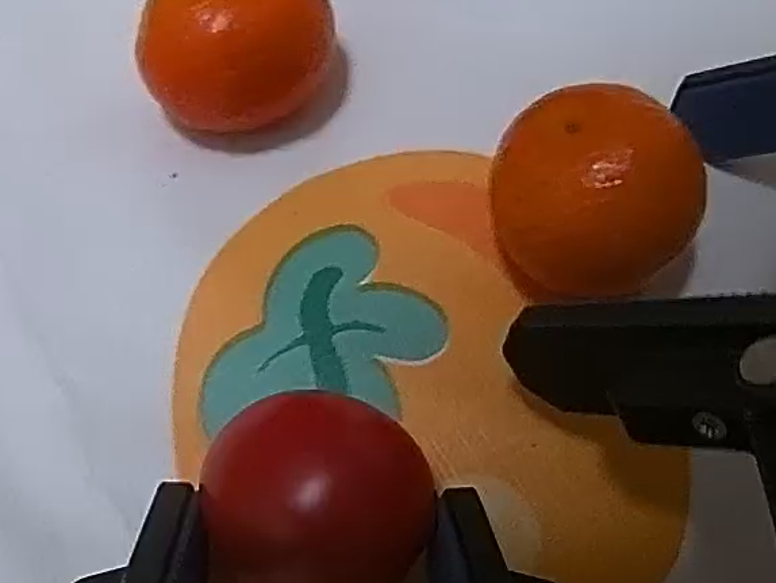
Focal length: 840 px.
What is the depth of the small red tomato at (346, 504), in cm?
11.5
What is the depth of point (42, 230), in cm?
15.7
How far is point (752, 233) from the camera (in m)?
0.15
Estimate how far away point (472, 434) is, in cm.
13.5
